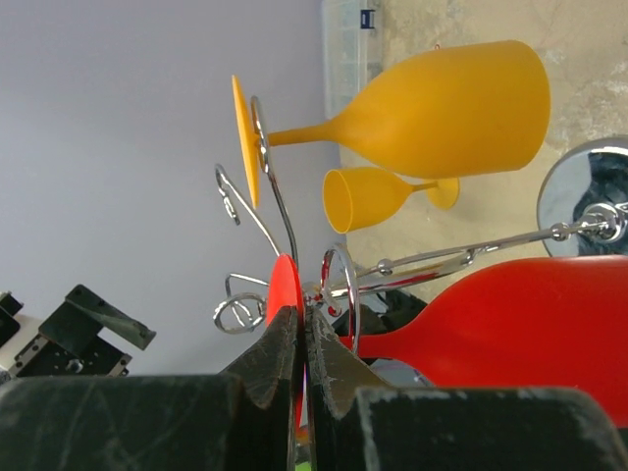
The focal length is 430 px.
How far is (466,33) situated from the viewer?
511 mm

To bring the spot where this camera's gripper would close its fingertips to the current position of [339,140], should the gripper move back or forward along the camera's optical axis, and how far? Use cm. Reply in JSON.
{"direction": "forward", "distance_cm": 11.6}

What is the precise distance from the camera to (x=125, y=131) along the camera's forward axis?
750 millimetres

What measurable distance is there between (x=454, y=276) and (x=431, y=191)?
0.127 meters

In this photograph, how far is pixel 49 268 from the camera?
0.752m

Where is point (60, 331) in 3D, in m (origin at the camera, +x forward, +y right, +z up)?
(0.424, -0.258, -0.097)

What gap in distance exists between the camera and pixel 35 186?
28.20 inches

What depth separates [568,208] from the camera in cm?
41.5

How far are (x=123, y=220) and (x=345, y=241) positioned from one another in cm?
46.6

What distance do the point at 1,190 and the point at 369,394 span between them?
2.796 ft

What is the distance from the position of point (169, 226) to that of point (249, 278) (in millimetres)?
193

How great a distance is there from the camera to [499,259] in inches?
21.08

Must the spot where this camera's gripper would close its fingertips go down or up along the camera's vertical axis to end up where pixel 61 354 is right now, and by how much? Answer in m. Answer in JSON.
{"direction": "down", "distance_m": 0.095}

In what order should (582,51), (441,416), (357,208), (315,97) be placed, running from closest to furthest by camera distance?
1. (441,416)
2. (582,51)
3. (357,208)
4. (315,97)

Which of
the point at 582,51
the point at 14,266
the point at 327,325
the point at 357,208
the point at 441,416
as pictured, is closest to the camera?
the point at 441,416

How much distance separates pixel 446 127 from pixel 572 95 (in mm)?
245

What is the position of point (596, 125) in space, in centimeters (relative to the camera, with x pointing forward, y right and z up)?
(39.2, 25.9, 10.1)

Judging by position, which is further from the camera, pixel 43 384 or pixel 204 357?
pixel 204 357

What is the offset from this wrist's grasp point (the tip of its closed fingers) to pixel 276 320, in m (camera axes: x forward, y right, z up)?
(-0.023, -0.007, 0.003)

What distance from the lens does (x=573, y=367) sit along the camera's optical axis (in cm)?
16.3

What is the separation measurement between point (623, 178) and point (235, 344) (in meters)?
0.768

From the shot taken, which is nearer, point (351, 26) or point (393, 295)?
point (351, 26)

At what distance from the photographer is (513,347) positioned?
16.5cm

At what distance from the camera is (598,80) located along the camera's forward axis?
0.384 metres

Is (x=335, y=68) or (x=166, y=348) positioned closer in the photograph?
(x=335, y=68)

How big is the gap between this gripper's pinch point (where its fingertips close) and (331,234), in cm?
80.6

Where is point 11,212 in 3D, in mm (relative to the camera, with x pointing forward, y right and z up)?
(710, -514, 39)
